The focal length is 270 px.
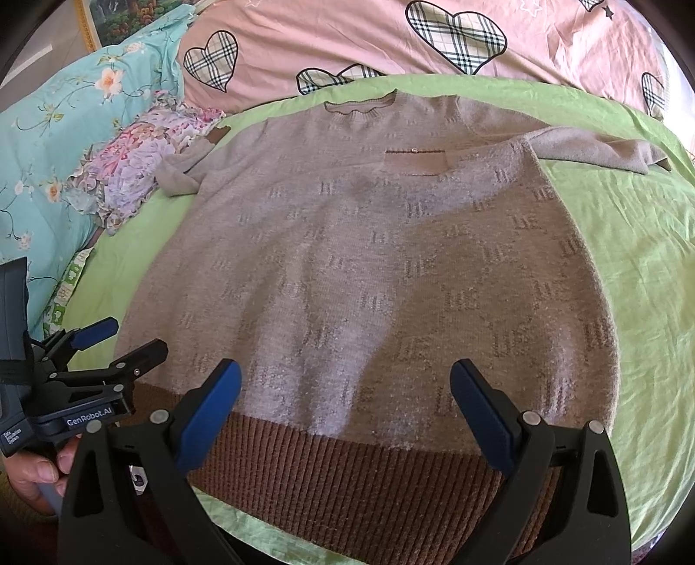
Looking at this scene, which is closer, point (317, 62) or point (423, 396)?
point (423, 396)

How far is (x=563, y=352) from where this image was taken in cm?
10.6

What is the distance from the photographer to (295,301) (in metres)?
0.20

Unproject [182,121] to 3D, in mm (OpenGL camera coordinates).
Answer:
(-455, 465, -543)

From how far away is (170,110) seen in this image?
1.751 ft

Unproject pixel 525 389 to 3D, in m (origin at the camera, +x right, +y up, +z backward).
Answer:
(0.094, -0.053, -0.108)

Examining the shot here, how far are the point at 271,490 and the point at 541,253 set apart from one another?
0.791 feet

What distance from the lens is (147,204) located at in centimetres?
46.3

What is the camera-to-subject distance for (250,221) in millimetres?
292

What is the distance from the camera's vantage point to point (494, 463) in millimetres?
63

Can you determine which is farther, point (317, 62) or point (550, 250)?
point (317, 62)

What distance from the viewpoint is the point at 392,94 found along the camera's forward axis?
0.39 metres

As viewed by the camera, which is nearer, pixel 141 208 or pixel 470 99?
pixel 470 99

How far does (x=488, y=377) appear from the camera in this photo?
127 millimetres

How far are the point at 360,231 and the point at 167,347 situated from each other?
0.640 ft

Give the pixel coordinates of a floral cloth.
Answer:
(126,170)

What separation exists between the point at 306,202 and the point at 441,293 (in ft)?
0.59

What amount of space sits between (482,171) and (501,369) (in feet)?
0.65
